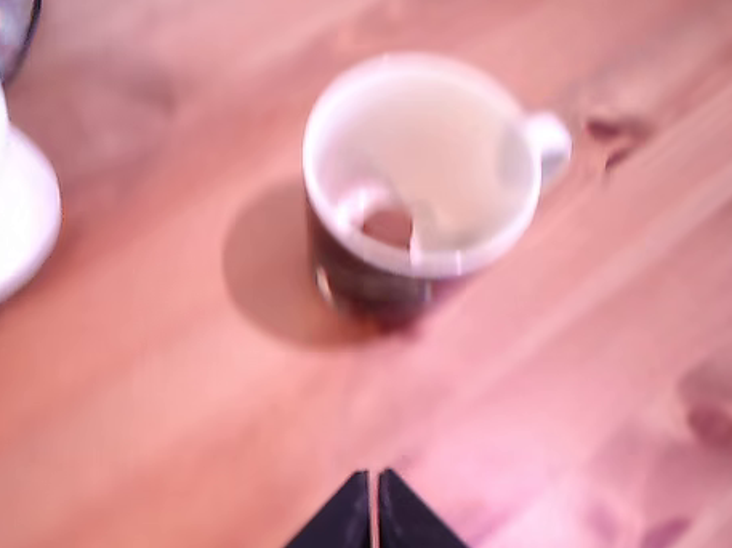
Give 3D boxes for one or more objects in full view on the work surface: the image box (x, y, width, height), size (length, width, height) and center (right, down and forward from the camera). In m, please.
white mug: [303, 53, 269, 263]; [0.089, 0.081, 0.078]; [0.020, -0.021, 0.279] m

